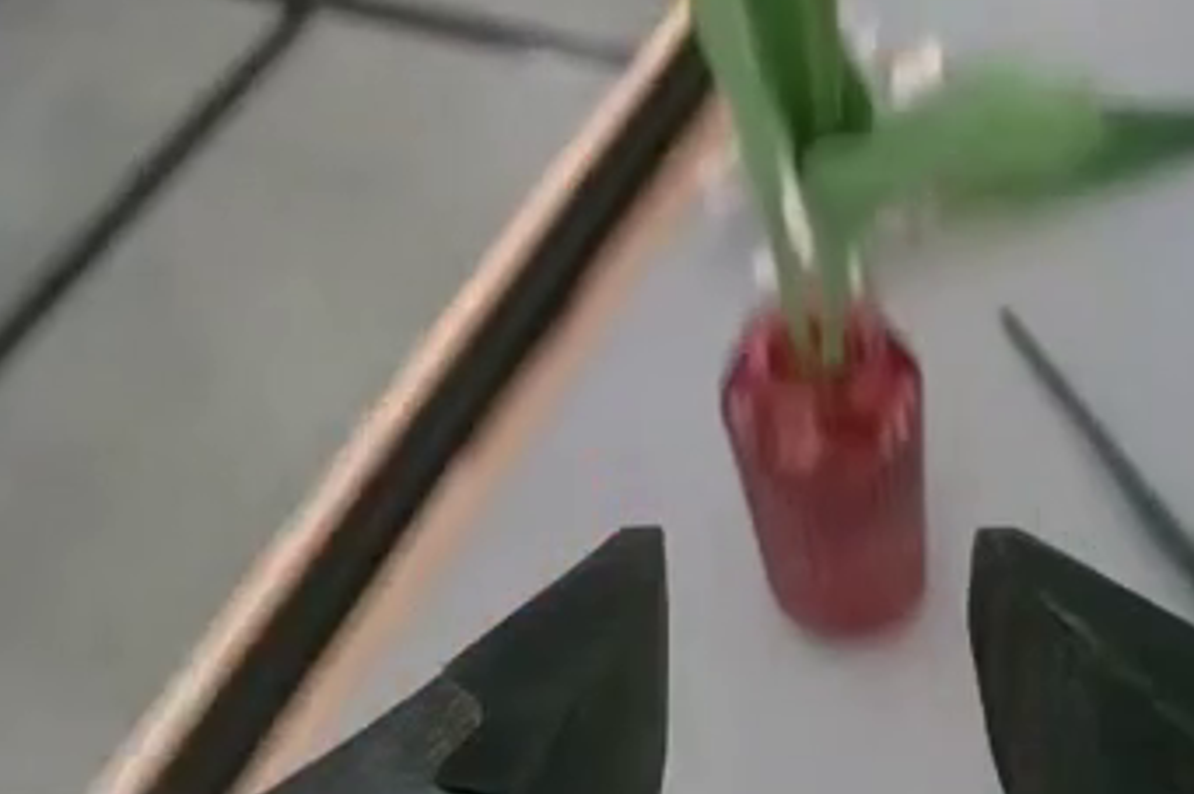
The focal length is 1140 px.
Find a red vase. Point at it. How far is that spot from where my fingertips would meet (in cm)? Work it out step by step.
Where the fingertips would meet: at (820, 587), depth ≈ 11.0 cm
Red vase: at (831, 463), depth ≈ 27.0 cm
Ahead = object depth - fingertip depth = 27.0 - 11.0 = 16.0 cm
Right of the fingertips ≈ 1.7 cm
Down from the fingertips ≈ -0.1 cm
Straight-line distance = √(ahead² + right² + down²) = √(16.0² + 1.7² + (-0.1)²) = 16.1 cm
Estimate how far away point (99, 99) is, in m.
2.046
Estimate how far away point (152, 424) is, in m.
1.597
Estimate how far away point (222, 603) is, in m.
1.415
